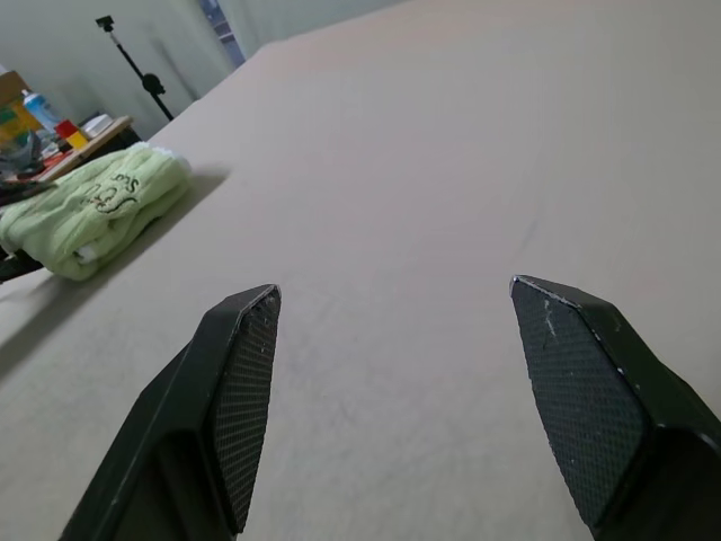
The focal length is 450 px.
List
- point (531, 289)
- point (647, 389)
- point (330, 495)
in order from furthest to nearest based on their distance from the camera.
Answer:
1. point (330, 495)
2. point (531, 289)
3. point (647, 389)

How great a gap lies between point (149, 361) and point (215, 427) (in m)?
0.23

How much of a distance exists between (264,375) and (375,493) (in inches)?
3.31

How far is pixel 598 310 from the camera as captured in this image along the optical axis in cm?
7.6

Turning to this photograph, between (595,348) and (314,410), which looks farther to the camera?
(314,410)

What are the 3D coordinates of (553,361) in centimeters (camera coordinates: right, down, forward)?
(3.7, 1.7, 8.4)

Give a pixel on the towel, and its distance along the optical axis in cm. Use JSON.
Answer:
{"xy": [96, 209], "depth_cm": 38.4}

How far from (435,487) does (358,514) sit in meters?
0.03

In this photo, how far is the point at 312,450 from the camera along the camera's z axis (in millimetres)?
170

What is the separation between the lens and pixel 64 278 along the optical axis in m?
0.42

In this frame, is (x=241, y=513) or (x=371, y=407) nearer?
(x=241, y=513)

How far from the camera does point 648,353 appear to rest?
0.07 metres

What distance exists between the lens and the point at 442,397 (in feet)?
0.54

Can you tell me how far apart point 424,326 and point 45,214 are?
1.200 ft

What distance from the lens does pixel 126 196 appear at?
0.39m

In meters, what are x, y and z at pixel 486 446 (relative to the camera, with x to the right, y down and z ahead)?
(0.041, 0.057, 0.145)

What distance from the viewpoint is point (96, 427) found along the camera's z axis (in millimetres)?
241

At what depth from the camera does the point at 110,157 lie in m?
0.45
